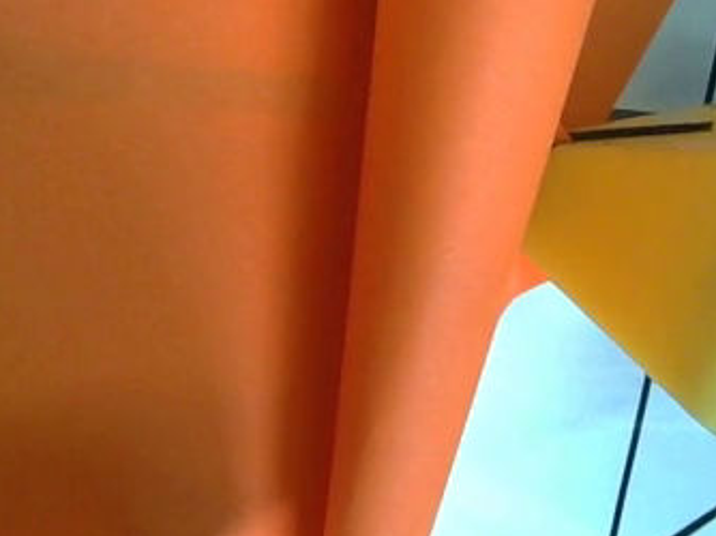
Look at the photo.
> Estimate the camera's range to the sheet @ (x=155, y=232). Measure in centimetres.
8.2 centimetres
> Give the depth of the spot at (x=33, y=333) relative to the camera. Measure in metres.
0.075 metres
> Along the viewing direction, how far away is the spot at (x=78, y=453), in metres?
0.081 metres
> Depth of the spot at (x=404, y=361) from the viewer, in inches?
4.0 inches
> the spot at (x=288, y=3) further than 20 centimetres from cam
nope
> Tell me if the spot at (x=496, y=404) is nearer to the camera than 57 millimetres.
nope
